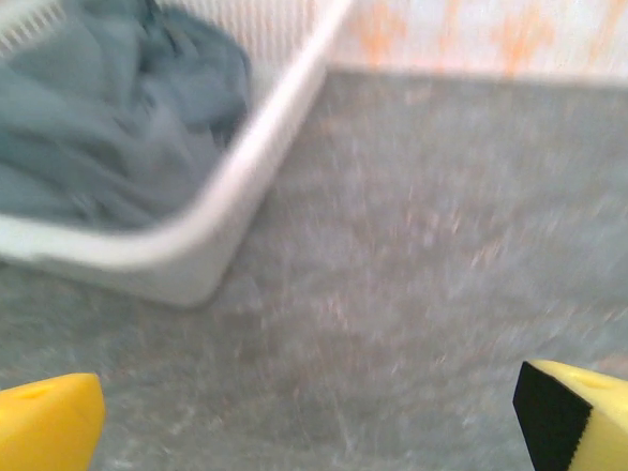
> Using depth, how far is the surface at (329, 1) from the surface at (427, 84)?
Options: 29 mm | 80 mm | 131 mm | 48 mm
131 mm
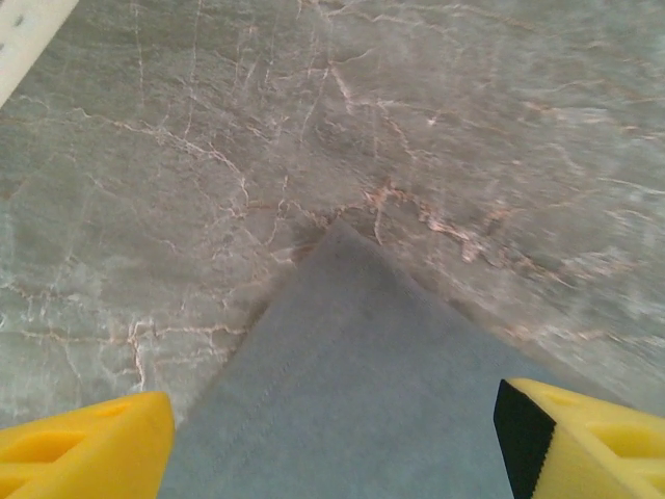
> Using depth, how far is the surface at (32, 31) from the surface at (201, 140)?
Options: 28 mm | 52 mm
52 mm
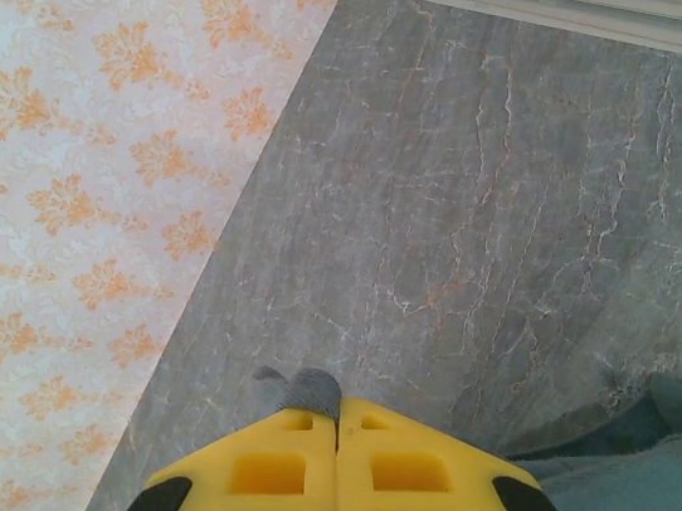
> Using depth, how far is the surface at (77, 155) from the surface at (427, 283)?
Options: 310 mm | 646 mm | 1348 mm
310 mm
